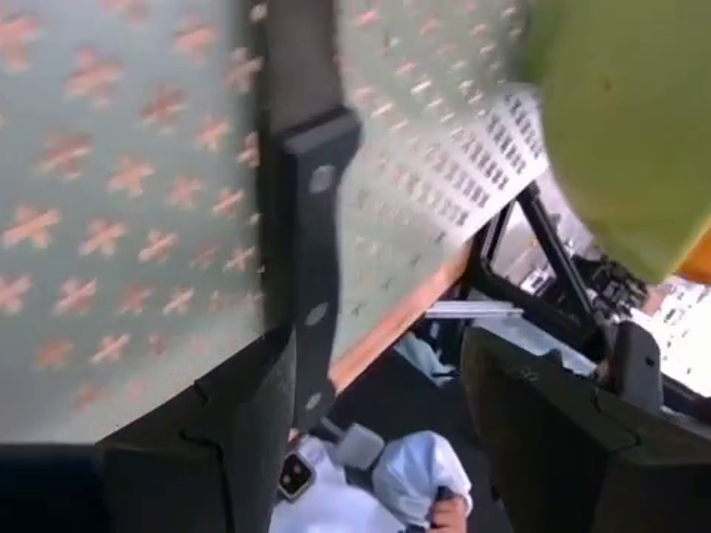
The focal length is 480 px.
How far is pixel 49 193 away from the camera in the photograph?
65 mm

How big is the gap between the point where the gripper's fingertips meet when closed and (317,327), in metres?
0.027

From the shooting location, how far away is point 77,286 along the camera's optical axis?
3.01 inches

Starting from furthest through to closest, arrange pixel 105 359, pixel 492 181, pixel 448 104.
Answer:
pixel 492 181
pixel 448 104
pixel 105 359

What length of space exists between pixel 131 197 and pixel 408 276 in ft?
0.407

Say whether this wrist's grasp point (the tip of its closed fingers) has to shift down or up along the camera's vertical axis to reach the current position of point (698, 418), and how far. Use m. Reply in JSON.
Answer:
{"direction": "down", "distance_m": 0.081}

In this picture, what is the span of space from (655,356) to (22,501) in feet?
1.035

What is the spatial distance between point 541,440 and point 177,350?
0.246 feet

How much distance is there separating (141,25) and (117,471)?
0.187ft

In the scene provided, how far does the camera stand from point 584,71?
0.132 m

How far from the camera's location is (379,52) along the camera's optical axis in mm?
105

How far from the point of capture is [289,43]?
0.083 metres

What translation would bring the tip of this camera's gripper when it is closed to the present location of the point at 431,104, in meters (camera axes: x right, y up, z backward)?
(0.015, 0.064, -0.022)

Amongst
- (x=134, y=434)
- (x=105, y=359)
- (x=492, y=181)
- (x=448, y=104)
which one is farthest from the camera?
(x=492, y=181)

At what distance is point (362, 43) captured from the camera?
9.9 centimetres

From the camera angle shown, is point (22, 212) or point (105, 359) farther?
point (105, 359)

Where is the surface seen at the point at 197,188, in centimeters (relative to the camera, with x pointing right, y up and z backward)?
(-2.9, 1.4, -8.6)

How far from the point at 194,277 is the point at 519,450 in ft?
0.225

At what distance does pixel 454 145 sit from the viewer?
0.510 ft

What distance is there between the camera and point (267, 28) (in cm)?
7.9

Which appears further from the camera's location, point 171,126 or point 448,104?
point 448,104

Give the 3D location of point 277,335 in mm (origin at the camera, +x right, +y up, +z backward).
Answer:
(-16, -14, -97)

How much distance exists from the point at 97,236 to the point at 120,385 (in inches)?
1.47

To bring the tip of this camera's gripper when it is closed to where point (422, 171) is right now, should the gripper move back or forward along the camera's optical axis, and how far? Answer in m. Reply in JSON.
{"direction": "forward", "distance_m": 0.039}

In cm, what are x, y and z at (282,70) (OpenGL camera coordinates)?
(-1.3, 3.5, -8.5)

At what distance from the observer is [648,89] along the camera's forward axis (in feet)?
0.378

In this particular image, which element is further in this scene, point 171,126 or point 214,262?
point 214,262
